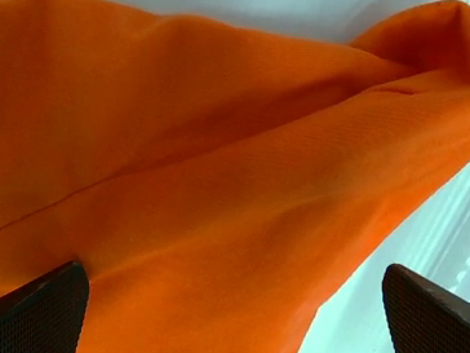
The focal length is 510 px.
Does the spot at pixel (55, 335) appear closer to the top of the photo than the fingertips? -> No.
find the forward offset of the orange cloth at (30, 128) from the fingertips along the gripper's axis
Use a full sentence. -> The axial distance from the jaws to the orange cloth is 1.3 cm.
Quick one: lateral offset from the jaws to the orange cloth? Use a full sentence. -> Compared with the fingertips, the orange cloth sits off to the side by 5.0 cm left.
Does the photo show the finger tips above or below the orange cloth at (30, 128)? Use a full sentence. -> In the photo, the finger tips are below the orange cloth at (30, 128).
